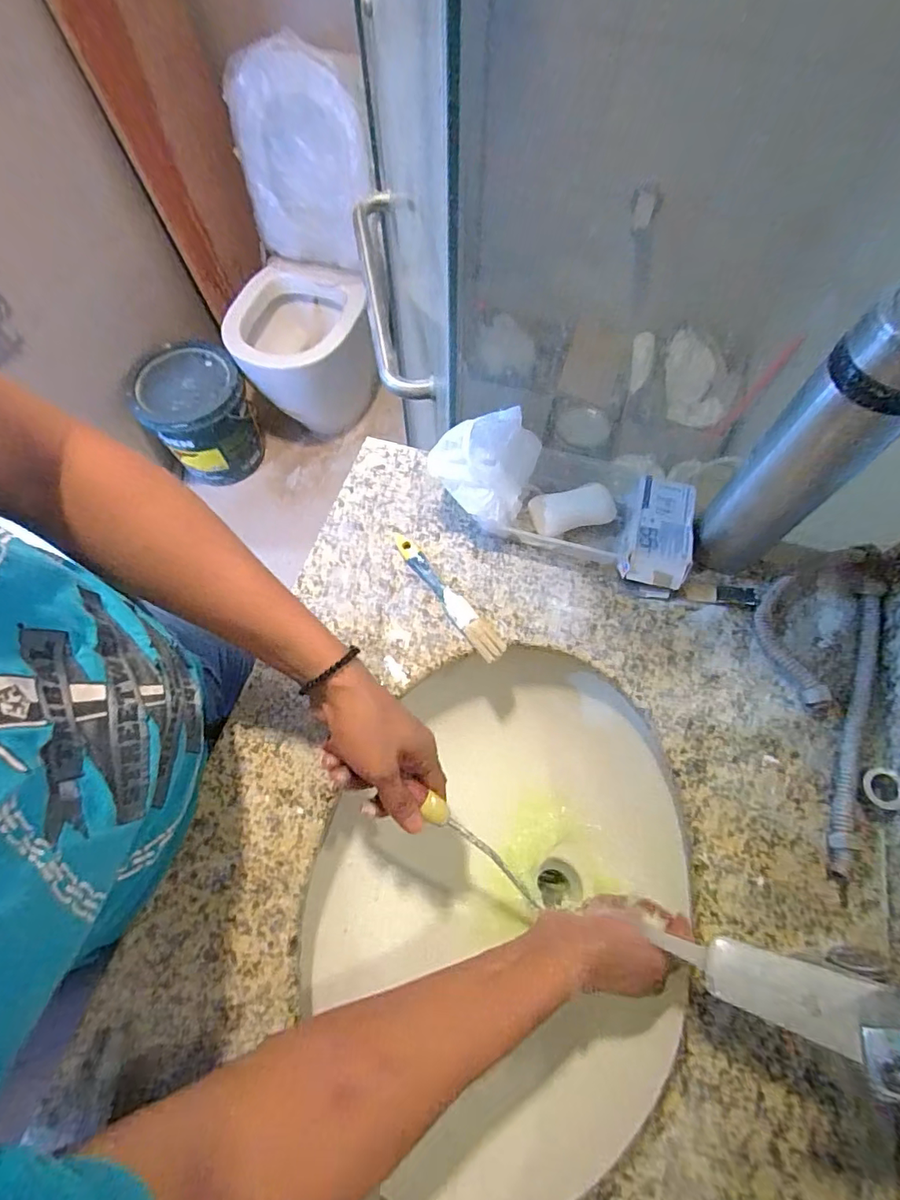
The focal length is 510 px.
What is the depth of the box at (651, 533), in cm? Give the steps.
Edges: (655, 477), (656, 589)
Physical span across the line of sight ≈ 12.0 cm
Span in pixels = √((656 − 655)² + (589 − 477)²) = 112 px
Distance = focal length × physical span / span in pixels = 510 × 12.0 / 112 = 54.6 cm
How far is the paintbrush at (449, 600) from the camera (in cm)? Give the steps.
Edges: (395, 535), (500, 657)
Physical span across the line of sight ≈ 17.0 cm
Span in pixels = √((500 − 395)² + (657 − 535)²) = 161 px
Distance = focal length × physical span / span in pixels = 510 × 17.0 / 161 = 53.9 cm
